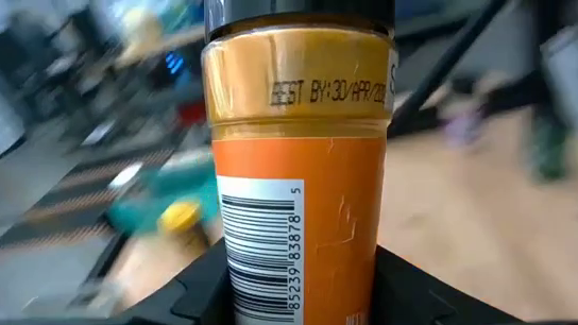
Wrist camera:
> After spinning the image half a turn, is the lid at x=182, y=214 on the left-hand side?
no
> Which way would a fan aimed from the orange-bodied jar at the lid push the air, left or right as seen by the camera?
left
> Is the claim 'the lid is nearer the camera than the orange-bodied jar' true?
no
